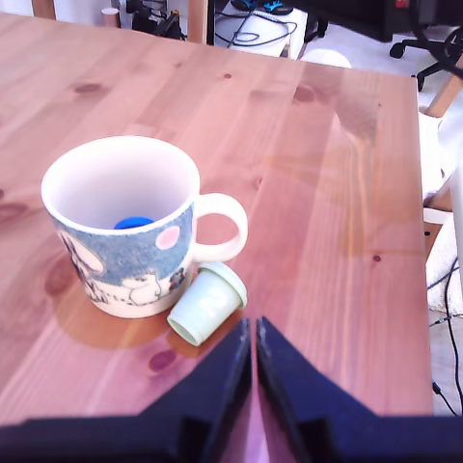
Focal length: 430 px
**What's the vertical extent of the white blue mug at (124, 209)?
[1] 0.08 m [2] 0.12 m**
[1] 0.08 m

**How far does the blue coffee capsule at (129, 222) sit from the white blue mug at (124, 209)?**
0.03 m.

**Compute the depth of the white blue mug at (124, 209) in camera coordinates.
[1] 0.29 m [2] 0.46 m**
[1] 0.29 m

